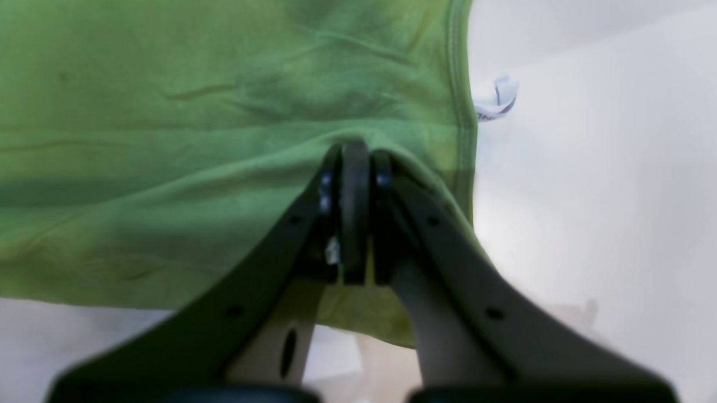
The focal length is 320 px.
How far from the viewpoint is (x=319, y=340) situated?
6.80 inches

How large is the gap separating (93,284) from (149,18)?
0.131 metres

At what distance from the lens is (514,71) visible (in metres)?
0.144

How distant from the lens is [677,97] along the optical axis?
0.139m

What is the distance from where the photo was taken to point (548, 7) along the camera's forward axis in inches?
5.45

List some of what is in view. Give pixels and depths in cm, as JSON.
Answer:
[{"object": "shirt", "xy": [191, 132], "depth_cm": 15.0}, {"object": "small white tag", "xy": [496, 101], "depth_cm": 14.6}]

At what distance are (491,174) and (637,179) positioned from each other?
0.218 ft

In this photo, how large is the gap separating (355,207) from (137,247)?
4.48 inches

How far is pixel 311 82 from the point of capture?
0.489 feet

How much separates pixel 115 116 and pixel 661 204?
10.37 inches

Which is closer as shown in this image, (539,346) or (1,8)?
(539,346)

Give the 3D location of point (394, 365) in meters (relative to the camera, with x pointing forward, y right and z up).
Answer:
(0.171, 0.019, -0.087)

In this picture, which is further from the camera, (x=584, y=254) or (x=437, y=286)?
(x=584, y=254)

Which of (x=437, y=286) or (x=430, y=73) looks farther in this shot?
(x=430, y=73)

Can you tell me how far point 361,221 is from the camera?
0.090 meters

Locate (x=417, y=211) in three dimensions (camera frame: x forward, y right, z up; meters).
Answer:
(0.086, 0.016, -0.003)

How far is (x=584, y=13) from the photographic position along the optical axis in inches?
5.41

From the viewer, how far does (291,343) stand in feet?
0.236
